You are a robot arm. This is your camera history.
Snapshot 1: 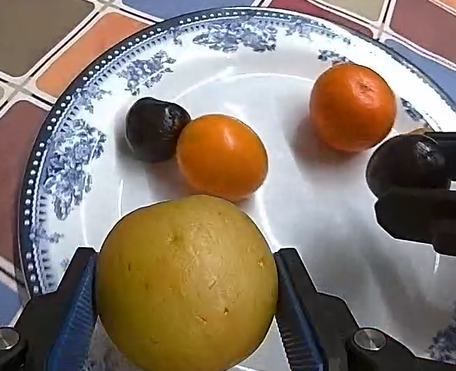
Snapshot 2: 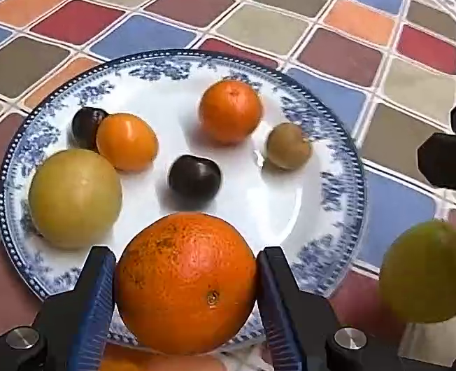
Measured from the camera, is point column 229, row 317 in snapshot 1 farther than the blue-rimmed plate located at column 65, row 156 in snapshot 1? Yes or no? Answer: no
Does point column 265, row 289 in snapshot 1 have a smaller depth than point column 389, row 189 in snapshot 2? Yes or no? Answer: yes
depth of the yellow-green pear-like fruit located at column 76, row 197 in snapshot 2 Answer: roughly 19.4 cm
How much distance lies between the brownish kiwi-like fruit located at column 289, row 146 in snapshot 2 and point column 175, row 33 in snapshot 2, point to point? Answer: roughly 16.7 cm
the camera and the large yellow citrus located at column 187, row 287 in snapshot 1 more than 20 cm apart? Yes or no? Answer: no
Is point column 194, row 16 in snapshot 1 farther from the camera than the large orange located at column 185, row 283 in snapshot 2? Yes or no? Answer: yes
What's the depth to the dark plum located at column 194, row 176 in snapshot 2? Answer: roughly 23.0 cm
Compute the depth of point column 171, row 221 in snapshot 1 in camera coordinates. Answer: roughly 10.2 cm
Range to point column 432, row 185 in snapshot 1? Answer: roughly 13.2 cm
